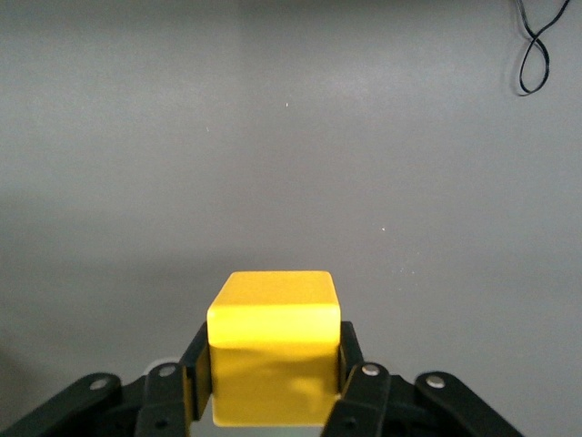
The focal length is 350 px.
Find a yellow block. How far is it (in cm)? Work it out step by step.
Location: (274, 320)
Opposite edges: (210, 348), (337, 348)
Size in the image = 337 − 210 = 127 px
Physical size ≈ 4.7 cm
Distance = focal length × physical size / size in the image = 350 × 4.7 / 127 = 13.0 cm
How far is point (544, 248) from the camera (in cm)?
53.8
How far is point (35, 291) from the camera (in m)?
0.583
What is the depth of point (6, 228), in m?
0.562
